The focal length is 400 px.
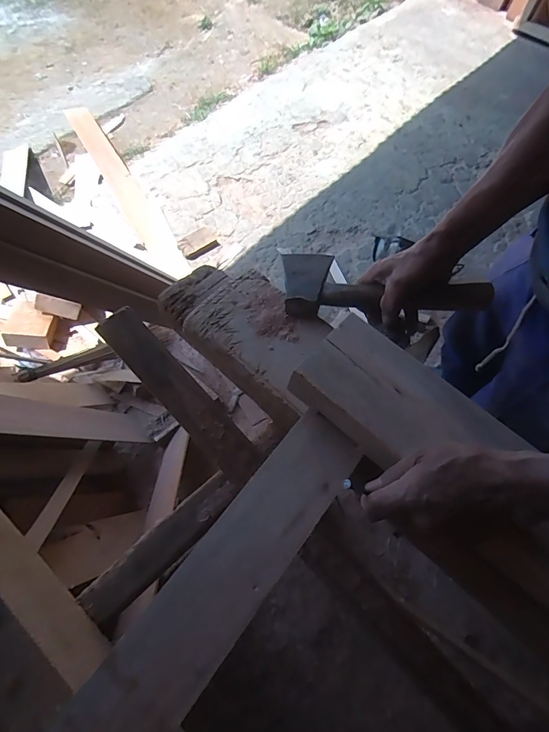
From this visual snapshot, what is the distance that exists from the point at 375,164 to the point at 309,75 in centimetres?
76.9

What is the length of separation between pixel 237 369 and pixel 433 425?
25.0 centimetres

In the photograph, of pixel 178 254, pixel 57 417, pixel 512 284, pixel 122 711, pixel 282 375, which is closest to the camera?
pixel 122 711

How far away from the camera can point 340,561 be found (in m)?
0.56

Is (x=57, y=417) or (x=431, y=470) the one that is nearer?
(x=431, y=470)

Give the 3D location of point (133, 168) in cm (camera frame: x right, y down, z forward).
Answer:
(-61.1, -85.5, 173.8)

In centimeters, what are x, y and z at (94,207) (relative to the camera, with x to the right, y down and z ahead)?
(-68.5, -60.5, 153.9)

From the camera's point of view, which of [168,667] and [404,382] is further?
[404,382]

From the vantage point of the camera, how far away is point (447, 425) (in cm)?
41.7

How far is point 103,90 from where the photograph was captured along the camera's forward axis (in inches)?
83.27

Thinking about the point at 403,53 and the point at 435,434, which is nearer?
the point at 435,434

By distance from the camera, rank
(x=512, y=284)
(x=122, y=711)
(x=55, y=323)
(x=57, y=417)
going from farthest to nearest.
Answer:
(x=55, y=323) > (x=57, y=417) > (x=512, y=284) > (x=122, y=711)

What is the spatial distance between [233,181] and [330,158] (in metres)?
0.46

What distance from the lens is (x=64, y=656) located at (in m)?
0.38

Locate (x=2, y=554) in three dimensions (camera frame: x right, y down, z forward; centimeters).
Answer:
(-29.4, 20.4, 44.6)

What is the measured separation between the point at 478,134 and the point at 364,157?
0.61 metres

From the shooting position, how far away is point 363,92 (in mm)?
2000

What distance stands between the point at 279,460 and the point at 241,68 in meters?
2.58

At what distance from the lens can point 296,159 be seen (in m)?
1.76

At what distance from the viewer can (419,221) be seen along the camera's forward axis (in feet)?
5.33

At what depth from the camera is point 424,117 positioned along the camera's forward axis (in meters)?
1.94

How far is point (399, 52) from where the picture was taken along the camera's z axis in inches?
85.42

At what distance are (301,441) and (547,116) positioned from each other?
415 mm
